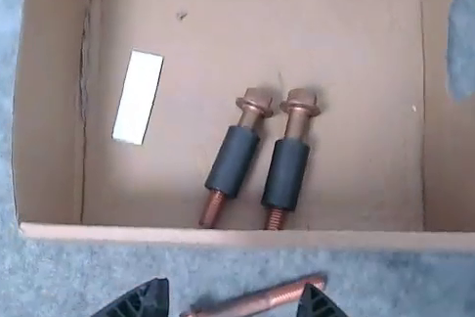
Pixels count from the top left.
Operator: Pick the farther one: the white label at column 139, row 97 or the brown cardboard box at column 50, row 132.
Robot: The white label.
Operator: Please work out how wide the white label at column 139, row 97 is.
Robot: 1.9cm.
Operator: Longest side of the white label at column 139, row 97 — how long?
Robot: 5.1cm.
